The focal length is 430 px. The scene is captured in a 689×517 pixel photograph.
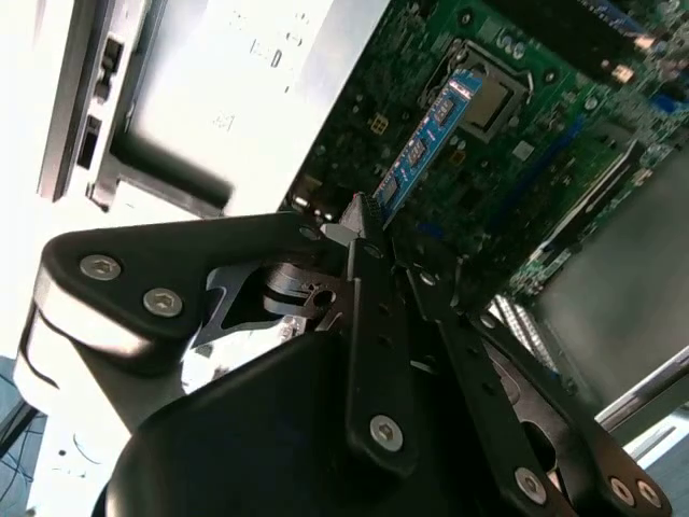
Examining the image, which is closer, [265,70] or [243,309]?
[243,309]

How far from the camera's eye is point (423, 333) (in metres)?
0.107

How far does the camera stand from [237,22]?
0.169 metres

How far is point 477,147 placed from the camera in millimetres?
333

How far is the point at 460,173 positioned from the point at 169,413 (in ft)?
1.049

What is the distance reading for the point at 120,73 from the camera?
0.563ft

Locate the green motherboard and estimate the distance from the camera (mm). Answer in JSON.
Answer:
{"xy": [538, 129], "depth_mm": 326}

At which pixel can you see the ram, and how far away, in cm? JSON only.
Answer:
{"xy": [425, 140], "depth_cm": 15.2}

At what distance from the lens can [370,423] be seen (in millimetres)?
67

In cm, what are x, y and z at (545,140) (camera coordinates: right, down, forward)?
(15.7, -8.9, 32.9)

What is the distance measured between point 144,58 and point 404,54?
0.619ft

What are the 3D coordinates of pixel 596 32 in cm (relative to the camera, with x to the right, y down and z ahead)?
(17.1, -15.0, 28.5)

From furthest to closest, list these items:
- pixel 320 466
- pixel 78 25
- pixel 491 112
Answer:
pixel 491 112, pixel 78 25, pixel 320 466

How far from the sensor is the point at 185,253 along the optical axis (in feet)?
0.295

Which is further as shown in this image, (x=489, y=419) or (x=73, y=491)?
(x=73, y=491)

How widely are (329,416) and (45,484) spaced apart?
233.9 centimetres

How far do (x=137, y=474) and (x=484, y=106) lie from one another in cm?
32.2

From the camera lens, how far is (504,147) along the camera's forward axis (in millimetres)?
333

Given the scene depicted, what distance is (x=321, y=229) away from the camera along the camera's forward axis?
12.7cm
